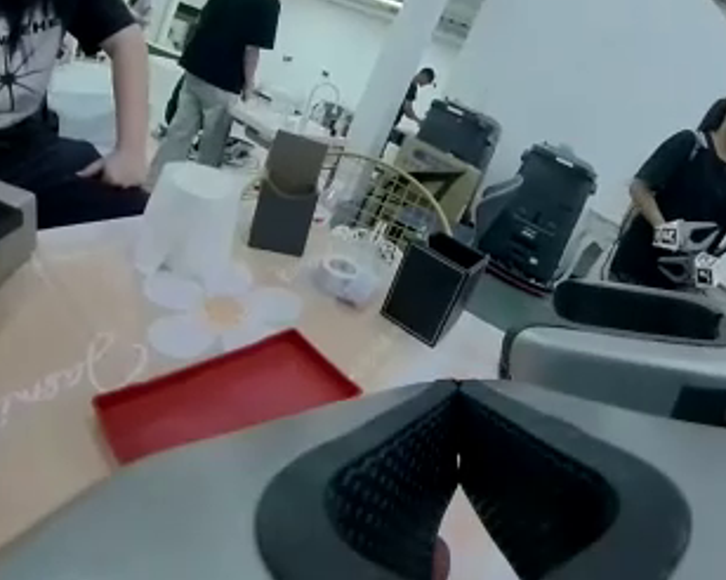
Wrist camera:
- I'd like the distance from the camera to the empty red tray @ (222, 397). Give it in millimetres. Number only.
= 303
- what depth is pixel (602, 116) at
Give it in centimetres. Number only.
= 226.0
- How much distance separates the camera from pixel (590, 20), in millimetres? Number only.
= 2010
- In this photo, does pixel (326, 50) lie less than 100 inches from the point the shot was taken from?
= no
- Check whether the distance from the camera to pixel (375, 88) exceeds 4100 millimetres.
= no
